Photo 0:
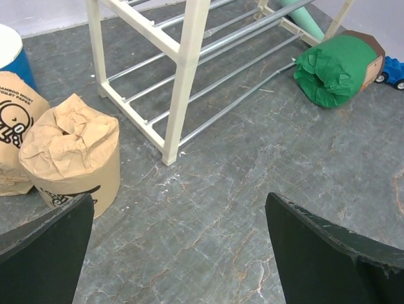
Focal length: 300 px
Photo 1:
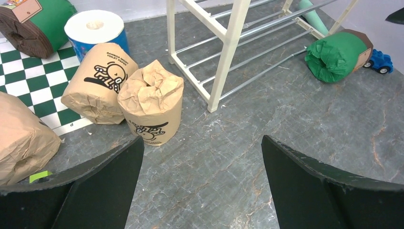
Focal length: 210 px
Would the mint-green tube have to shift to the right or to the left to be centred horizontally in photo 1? left
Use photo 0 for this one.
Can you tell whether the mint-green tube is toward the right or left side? right
